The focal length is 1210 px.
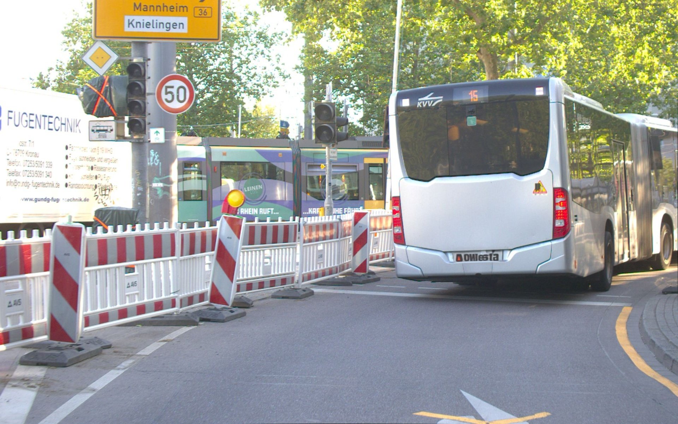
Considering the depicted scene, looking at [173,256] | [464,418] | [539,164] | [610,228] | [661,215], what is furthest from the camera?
[661,215]

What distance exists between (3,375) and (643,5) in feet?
91.2

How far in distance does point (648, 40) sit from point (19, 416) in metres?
25.7

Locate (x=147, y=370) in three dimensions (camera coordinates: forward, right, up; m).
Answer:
(10.00, -1.56, -1.34)

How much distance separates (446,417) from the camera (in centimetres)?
837

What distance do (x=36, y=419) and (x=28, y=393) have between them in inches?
41.7

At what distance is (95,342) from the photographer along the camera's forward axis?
11.1 metres

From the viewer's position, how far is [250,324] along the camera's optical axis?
13532 mm

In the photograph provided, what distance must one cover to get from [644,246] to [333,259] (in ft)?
22.2

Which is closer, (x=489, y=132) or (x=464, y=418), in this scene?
(x=464, y=418)

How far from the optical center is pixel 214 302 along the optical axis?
14.2 metres

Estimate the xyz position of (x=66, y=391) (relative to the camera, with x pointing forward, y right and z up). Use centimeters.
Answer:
(899, -201, -135)

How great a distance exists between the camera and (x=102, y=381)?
9.52m

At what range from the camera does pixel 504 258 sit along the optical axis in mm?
16050

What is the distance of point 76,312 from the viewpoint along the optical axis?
10.4 m

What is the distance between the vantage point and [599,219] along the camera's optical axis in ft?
57.3

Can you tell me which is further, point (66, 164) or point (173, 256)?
point (66, 164)

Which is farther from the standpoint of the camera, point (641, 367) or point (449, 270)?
point (449, 270)

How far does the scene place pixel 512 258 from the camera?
1599 cm

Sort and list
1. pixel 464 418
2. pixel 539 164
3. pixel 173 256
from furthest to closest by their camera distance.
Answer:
1. pixel 539 164
2. pixel 173 256
3. pixel 464 418

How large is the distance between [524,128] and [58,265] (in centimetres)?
735

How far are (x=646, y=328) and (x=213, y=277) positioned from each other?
16.9 ft

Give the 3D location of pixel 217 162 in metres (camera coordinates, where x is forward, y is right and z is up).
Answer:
(38.96, -3.84, 1.45)
